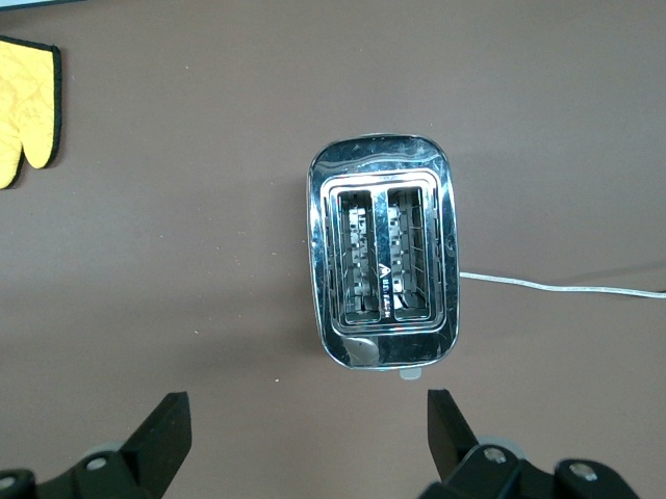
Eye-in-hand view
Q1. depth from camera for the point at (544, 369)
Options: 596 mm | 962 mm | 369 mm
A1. 596 mm

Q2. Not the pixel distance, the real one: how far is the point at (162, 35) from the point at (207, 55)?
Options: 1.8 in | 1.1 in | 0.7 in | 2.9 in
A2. 2.9 in

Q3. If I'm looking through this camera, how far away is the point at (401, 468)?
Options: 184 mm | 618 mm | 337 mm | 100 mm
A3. 618 mm

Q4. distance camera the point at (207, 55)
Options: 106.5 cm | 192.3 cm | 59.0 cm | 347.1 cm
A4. 59.0 cm

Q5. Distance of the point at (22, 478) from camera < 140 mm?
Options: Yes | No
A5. Yes

